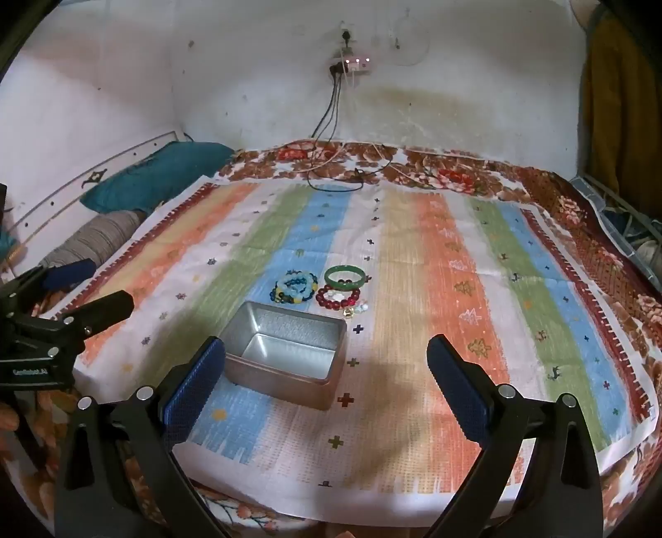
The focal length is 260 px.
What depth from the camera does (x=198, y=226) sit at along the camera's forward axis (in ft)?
2.13

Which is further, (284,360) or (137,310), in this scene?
(137,310)

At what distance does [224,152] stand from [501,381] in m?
1.27

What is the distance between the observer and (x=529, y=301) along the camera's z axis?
38.8 cm

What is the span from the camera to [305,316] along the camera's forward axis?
317 mm

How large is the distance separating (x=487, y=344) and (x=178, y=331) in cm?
49.2

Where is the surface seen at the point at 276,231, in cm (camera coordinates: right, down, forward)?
(-13.2, -9.4, 60.3)

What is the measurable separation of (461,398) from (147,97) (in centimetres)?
156.0

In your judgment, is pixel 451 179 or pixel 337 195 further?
pixel 451 179

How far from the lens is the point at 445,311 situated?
1.282 feet

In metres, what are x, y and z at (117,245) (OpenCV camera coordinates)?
(-0.650, -0.077, 0.574)

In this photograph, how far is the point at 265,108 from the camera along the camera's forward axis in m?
0.99

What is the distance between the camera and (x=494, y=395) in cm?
6.5

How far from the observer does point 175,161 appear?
0.85 metres

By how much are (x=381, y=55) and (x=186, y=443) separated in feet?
4.14

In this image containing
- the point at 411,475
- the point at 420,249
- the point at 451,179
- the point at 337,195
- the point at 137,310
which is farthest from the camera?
the point at 451,179

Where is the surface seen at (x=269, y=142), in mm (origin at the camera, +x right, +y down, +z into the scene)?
(-292, -620, 1097)

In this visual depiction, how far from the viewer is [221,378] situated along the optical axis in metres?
0.30

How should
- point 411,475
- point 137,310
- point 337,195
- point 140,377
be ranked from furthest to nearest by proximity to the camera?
point 337,195 > point 137,310 > point 140,377 > point 411,475

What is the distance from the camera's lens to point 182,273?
0.48 meters

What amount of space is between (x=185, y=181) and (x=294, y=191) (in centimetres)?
47.4

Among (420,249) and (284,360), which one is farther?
(420,249)

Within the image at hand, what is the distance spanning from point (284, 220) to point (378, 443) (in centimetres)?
55.4
